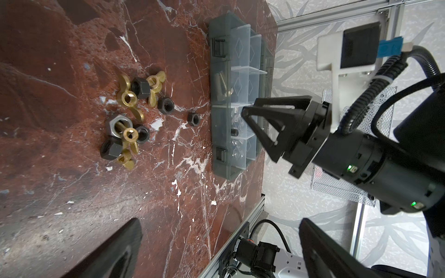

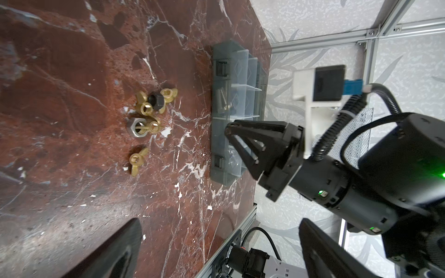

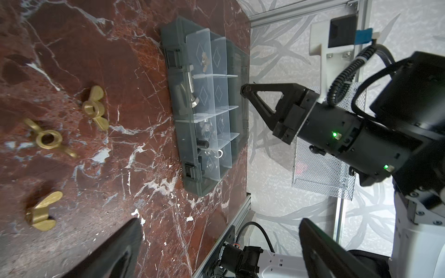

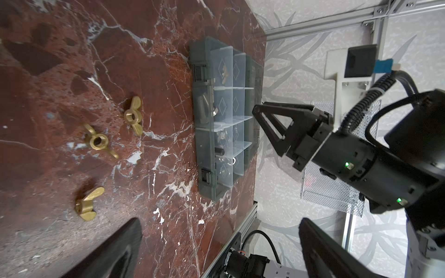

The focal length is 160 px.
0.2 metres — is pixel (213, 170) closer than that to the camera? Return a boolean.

False

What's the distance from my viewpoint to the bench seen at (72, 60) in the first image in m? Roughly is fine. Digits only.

0.14

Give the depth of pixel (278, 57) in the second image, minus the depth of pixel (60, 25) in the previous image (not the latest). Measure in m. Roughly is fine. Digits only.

0.59

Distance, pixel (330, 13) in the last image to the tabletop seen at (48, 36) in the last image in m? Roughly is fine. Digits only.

0.75

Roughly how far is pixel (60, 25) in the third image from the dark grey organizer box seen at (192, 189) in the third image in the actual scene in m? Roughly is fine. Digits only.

0.28

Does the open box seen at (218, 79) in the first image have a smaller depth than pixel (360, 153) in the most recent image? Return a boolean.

False

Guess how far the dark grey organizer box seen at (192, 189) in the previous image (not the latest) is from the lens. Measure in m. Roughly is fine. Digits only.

0.32

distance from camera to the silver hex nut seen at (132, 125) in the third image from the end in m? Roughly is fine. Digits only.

0.20

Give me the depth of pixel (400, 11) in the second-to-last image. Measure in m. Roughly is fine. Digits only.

0.46

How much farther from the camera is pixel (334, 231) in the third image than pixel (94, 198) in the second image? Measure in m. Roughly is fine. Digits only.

0.44

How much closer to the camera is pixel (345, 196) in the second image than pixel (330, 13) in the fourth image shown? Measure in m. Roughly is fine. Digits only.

0.37

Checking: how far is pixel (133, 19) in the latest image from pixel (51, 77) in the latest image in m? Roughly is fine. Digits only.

0.11

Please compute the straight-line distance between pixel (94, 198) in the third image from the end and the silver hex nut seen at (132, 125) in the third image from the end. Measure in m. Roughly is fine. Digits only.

0.09

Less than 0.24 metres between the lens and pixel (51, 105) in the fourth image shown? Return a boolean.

True

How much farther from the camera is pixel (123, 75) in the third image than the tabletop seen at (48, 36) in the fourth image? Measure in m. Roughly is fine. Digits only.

0.07

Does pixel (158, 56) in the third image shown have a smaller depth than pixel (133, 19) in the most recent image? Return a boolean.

False

